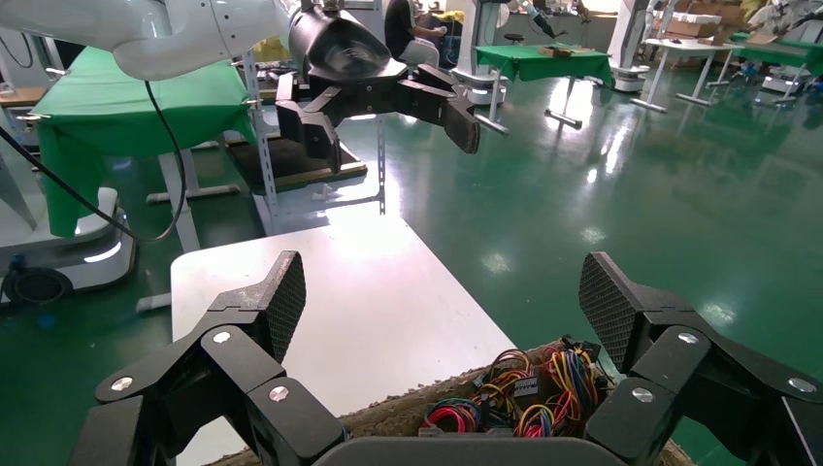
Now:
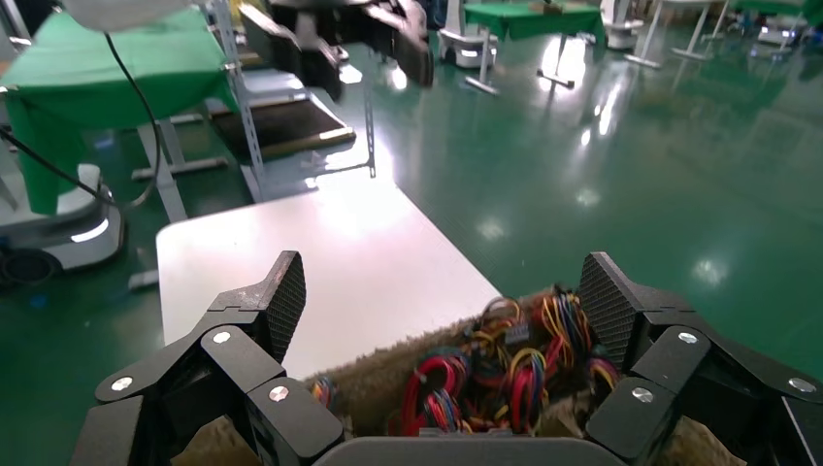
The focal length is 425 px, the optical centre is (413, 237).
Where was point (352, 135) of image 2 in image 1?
[364, 168]
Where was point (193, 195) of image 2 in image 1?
[205, 220]
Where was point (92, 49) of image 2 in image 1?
[122, 82]
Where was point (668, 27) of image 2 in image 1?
[673, 73]
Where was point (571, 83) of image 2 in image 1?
[578, 123]
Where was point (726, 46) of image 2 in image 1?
[730, 92]
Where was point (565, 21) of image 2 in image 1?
[574, 65]
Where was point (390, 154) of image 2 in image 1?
[399, 188]
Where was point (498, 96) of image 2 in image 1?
[507, 134]
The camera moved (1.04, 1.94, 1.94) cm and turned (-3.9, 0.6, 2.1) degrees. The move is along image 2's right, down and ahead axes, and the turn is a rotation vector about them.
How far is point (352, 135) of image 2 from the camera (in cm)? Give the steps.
Same point in image 1: (364, 168)
Lens distortion: small
With the camera's turn undone = (364, 168) rotated by (3.9, -0.6, -2.1) degrees = (356, 140)
Disparity in y = 140 - 135 = 5 px, too small to triangulate
Depth ~ 164.9 cm
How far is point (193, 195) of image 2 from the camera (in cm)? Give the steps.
Same point in image 1: (205, 220)
Lens distortion: small
With the camera's turn undone = (205, 220) rotated by (3.9, -0.6, -2.1) degrees = (197, 199)
Disparity in x = 197 - 193 = 4 px, too small to triangulate
Depth ~ 218.0 cm
